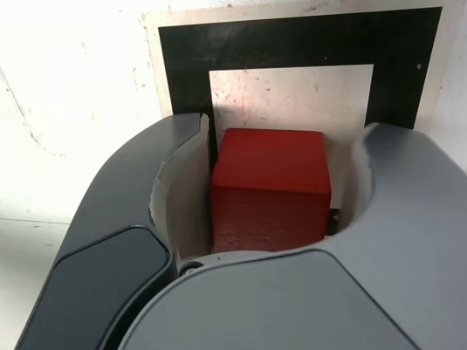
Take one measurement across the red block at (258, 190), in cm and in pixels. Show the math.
Actual span ≈ 3.9 cm
Edges: (211, 190), (330, 190)
Apparent span = 330 - 211 = 119 px
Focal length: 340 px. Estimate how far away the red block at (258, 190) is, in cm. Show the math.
Distance = focal length · actual span / apparent span = 340 · 3.9 / 119 = 11.1 cm
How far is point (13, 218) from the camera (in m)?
0.215
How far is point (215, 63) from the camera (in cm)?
13.5
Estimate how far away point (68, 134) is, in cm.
16.9
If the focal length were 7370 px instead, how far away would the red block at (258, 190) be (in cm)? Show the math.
Distance = focal length · actual span / apparent span = 7370 · 3.9 / 119 = 241.5 cm
